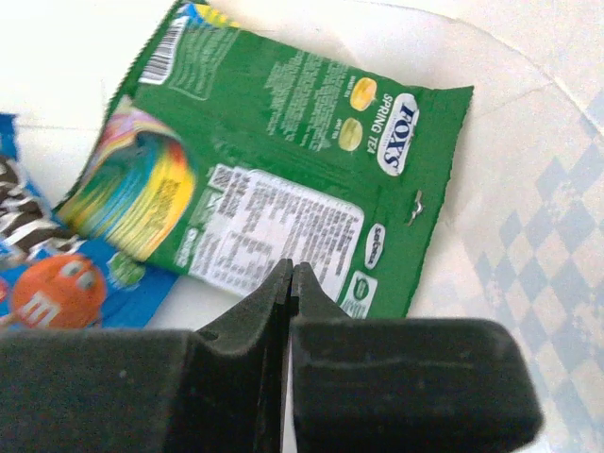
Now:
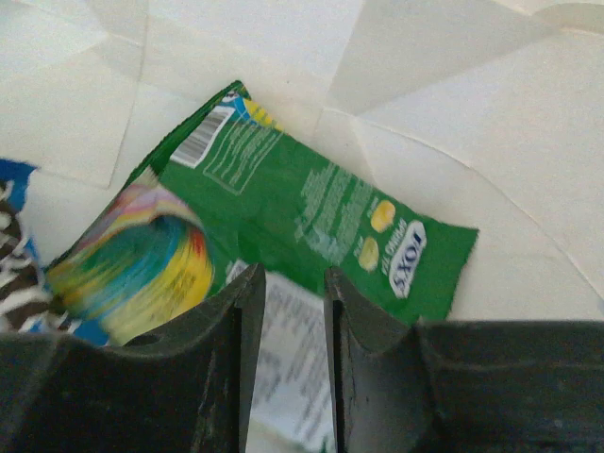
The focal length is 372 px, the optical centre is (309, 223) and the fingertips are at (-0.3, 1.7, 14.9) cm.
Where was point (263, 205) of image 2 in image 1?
[230, 105]
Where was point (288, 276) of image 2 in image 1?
[270, 171]
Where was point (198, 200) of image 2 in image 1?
[170, 114]
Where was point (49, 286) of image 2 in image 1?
[57, 217]
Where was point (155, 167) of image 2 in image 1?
[129, 93]
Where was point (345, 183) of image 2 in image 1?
[317, 68]
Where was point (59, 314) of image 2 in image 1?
[67, 238]
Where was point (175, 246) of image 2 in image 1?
[154, 159]
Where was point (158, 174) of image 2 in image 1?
[132, 98]
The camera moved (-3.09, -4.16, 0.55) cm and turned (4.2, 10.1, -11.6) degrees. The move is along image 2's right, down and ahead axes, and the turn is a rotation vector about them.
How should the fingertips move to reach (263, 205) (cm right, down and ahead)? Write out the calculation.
In image 1: (230, 105)
Lens distortion: small
Corrected for the turn = (230, 105) rotated by (-4.2, -10.1, 11.6) degrees = (185, 109)
Disparity in y = 109 - 205 = -96 px
Pixels from centre = 109 - 223 = -114 px
Depth = (focal length * move down - pixels from centre * move ahead) / disparity = (372 * (-4.16) - (-114) * 0.55) / (-96) = (-1547.52 - (-62.7)) / (-96) = -1484.82 / (-96) = 15.5 cm
Right of the camera = (x - centre x) * depth / focal length = (263 - 309) * 15.5 / 372 = -1.9 cm
Down from the camera = (y - centre y) * depth / focal length = (205 - 223) * 15.5 / 372 = -0.8 cm
From the fingertips = (right, down, depth) - fingertips = (-1.9, -0.8, 15.5) - (-0.3, 1.7, 14.9) = (-1.6, -2.5, 0.6) cm
Is that point where the fingertips would close? no
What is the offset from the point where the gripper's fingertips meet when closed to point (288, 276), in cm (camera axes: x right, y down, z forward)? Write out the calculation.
In image 1: (270, 171)
Lens distortion: small
Corrected for the turn = (270, 171) rotated by (-4.2, -10.1, 11.6) degrees = (212, 184)
Disparity in y = 184 - 276 = -92 px
Pixels from centre = 184 - 223 = -39 px
Depth = (focal length * move down - pixels from centre * move ahead) / disparity = (372 * (-4.16) - (-39) * 0.55) / (-92) = (-1547.52 - (-21.45)) / (-92) = -1526.07 / (-92) = 16.6 cm
Right of the camera = (x - centre x) * depth / focal length = (288 - 309) * 16.6 / 372 = -0.9 cm
Down from the camera = (y - centre y) * depth / focal length = (276 - 223) * 16.6 / 372 = 2.4 cm
From the fingertips = (right, down, depth) - fingertips = (-0.9, 2.4, 16.6) - (-0.3, 1.7, 14.9) = (-0.6, 0.7, 1.7) cm
Is that point where the fingertips would close? maybe
